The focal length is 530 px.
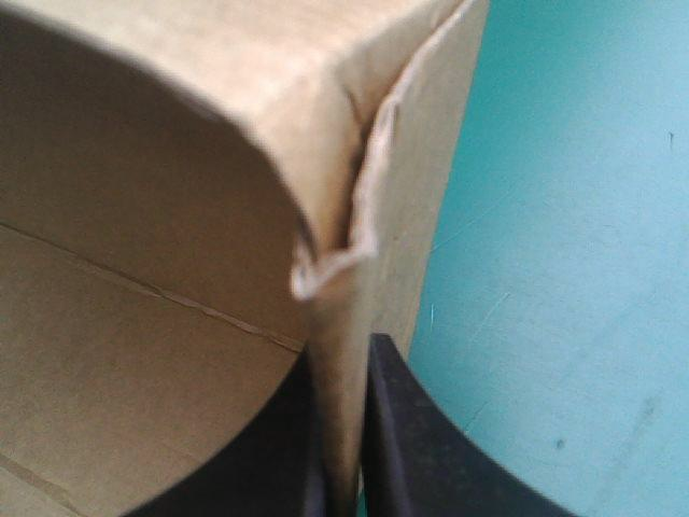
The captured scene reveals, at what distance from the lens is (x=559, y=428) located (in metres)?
0.22

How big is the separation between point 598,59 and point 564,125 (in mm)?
53

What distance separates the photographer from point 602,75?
1.005 feet

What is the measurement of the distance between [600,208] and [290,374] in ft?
0.72

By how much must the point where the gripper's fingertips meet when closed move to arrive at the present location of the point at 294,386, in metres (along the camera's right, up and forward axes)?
(-0.010, 0.005, -0.029)

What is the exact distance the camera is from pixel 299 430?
8.0 cm

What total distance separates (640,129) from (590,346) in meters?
0.12

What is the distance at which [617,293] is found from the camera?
0.795ft

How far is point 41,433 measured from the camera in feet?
0.76

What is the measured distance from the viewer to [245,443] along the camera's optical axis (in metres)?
0.08

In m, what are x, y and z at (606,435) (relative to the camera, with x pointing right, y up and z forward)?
(0.105, -0.081, 0.214)

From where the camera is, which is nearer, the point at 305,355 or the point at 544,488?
the point at 305,355

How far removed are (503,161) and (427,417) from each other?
0.23 m

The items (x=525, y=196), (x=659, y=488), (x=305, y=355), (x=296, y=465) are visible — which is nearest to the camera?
(x=296, y=465)

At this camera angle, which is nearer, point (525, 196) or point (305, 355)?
point (305, 355)

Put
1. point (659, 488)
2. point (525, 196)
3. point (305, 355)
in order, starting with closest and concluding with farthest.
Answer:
1. point (305, 355)
2. point (659, 488)
3. point (525, 196)

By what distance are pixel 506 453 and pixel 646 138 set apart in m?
0.18

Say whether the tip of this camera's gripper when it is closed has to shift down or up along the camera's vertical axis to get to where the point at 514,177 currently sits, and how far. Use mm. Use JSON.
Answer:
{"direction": "up", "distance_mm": 62}

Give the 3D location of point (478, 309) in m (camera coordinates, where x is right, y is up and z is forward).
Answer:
(0.064, -0.036, 0.253)

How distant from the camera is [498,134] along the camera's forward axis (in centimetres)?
30.3

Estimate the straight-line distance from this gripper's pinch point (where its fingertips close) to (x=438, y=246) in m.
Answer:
0.16

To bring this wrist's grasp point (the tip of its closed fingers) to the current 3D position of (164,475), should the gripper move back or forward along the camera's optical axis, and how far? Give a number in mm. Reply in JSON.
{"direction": "forward", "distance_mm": 94}

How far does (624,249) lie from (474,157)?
0.295 feet

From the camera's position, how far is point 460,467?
70 mm

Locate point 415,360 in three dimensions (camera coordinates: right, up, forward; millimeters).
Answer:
(33, -59, 247)

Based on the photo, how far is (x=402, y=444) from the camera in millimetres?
76
